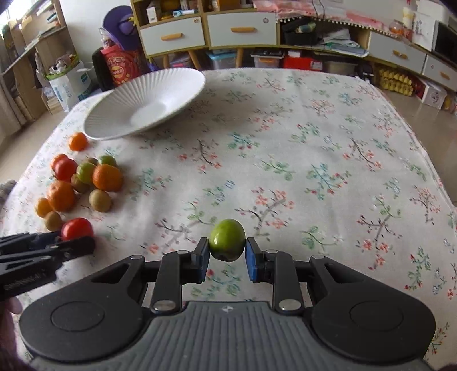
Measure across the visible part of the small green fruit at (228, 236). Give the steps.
Physical size ≈ 2.8 cm
Edges: (221, 260), (234, 219)
Size in the image = sqrt((234 - 221)^2 + (260 - 219)^2) = 43 px
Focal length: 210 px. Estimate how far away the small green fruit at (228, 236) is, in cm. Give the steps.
Distance from the camera = focal length * physical size / size in the image = 210 * 2.8 / 43 = 13.7 cm
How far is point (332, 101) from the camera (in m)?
0.31
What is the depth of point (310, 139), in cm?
25.2
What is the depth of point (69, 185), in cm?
22.5
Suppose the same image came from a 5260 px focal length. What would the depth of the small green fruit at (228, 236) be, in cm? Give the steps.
Distance from the camera = focal length * physical size / size in the image = 5260 * 2.8 / 43 = 342.5 cm
